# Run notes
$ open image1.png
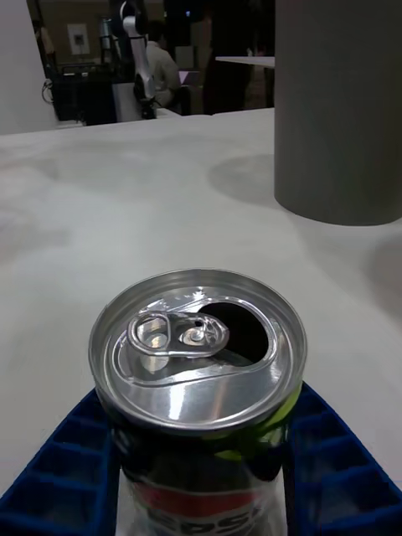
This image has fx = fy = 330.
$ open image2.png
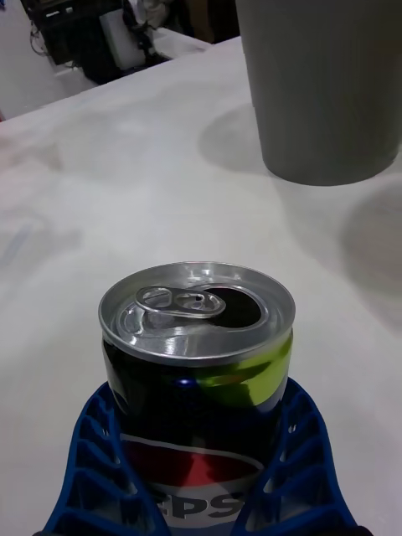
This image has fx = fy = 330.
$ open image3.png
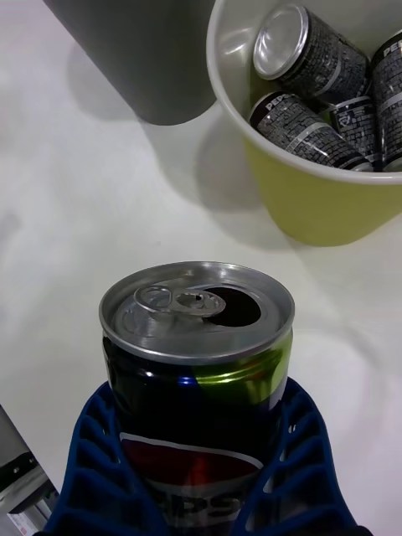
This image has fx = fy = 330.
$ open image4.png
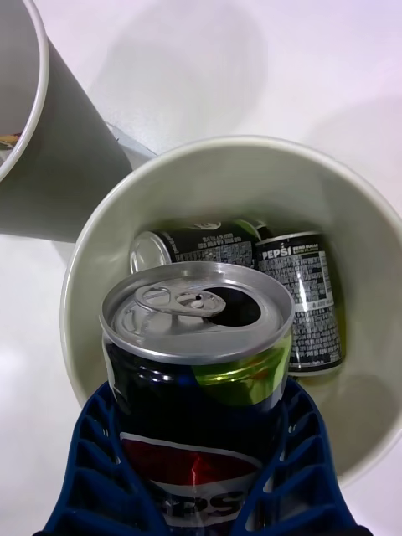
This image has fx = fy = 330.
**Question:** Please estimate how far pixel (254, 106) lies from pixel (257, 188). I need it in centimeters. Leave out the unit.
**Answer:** 25.1

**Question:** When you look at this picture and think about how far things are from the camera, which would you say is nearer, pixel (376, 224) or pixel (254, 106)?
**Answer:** pixel (376, 224)

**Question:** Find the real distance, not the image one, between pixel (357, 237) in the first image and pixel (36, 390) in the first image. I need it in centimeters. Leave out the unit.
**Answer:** 30.0

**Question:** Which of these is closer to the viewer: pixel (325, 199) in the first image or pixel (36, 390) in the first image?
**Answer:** pixel (36, 390) in the first image

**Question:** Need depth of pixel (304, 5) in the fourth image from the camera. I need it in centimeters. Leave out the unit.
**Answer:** 43.2

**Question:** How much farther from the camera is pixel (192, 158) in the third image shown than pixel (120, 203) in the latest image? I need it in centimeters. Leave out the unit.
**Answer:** 23.8

